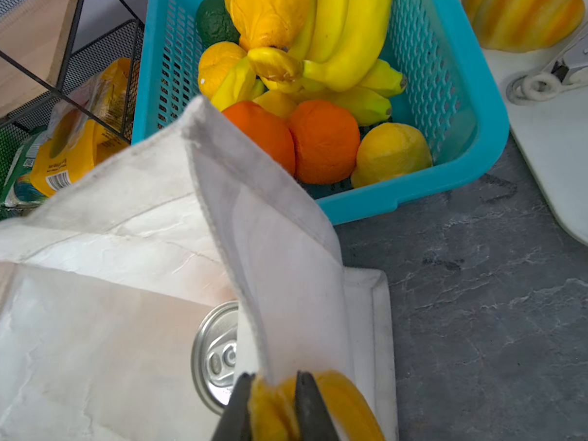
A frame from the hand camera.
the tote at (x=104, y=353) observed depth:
226 millimeters
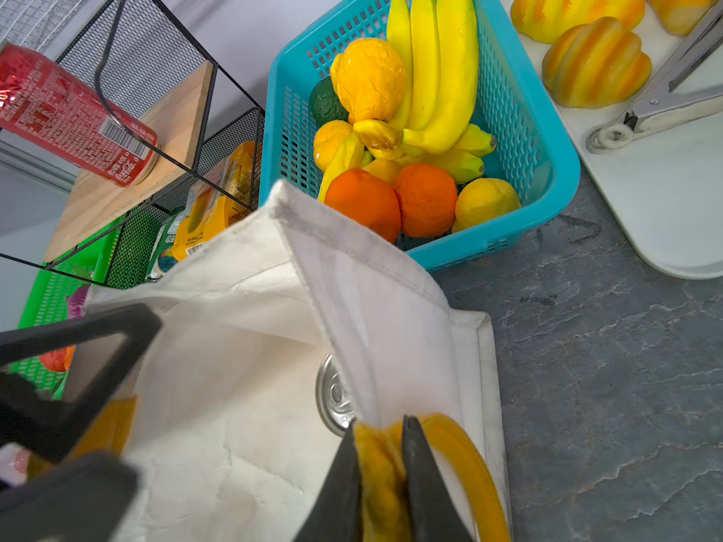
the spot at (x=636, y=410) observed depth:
199 millimeters
